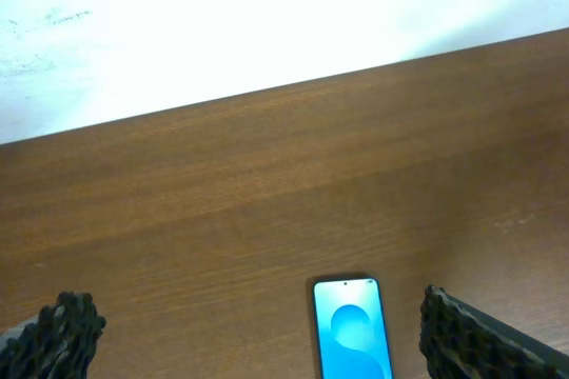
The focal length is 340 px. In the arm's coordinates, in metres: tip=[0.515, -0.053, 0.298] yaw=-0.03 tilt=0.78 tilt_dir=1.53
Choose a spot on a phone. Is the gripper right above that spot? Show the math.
Phone: at (353, 352)
Spot straight below the gripper: (256, 305)
Gap right in the image: about 0.105 m
Gap up in the image: about -0.047 m
Image right, in the arm's axes = (cos(yaw), sin(yaw)) = (cos(-0.03), sin(-0.03)) = (1.000, -0.030)
Image up, in the arm's axes = (-sin(yaw), cos(yaw)) = (0.030, 1.000)
Move = gap right * image right + gap up * image up = 0.105 * (1.000, -0.030) + (-0.047) * (0.030, 1.000) = (0.104, -0.050) m
New position = tip + move = (0.515, -0.053) + (0.104, -0.050) = (0.619, -0.103) m
Length of the move = sqrt(0.104^2 + (-0.050)^2) = 0.115 m
Lined up (within 0.02 m)? 0.115 >= 0.02, so no
